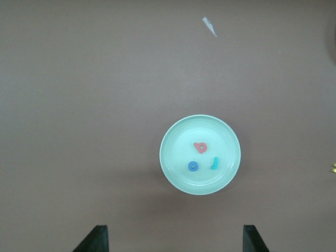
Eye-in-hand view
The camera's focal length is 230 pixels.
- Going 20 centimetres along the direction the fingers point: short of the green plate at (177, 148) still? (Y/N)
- Y.
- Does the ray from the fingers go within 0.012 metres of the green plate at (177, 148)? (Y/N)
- N.
